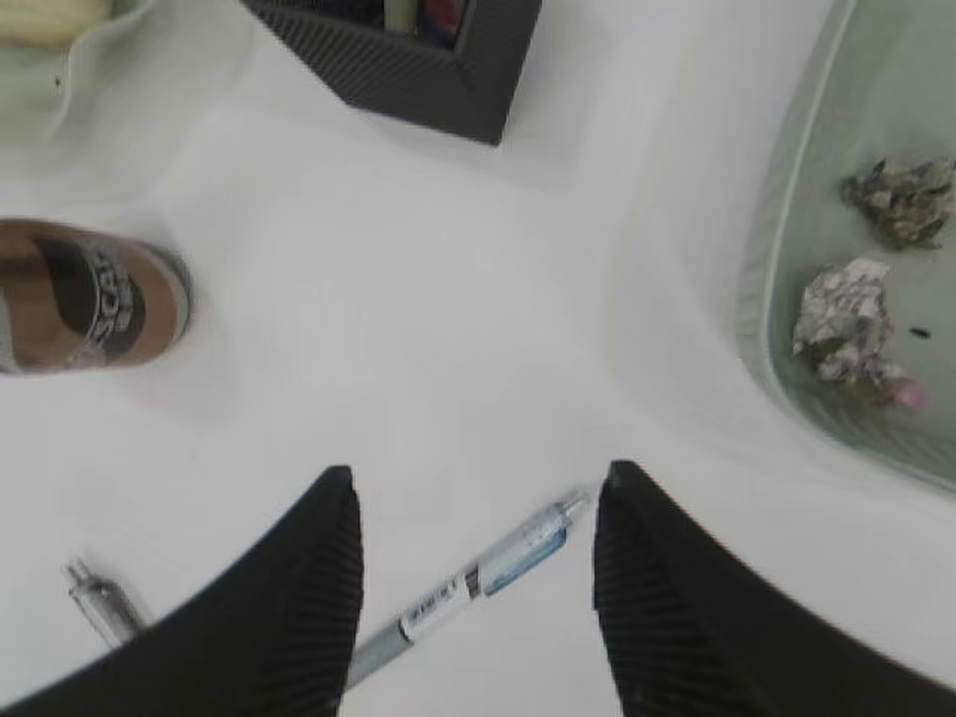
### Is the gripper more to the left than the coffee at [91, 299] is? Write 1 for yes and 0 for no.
0

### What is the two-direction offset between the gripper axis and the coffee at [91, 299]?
Left by 5 inches; down by 1 inch.

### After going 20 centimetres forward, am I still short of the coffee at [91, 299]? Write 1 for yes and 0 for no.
0

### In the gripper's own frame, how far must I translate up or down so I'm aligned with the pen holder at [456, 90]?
Up by 2 inches.

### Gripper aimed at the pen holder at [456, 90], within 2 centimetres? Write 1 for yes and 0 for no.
0

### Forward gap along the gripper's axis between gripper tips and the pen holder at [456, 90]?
About 6 inches.

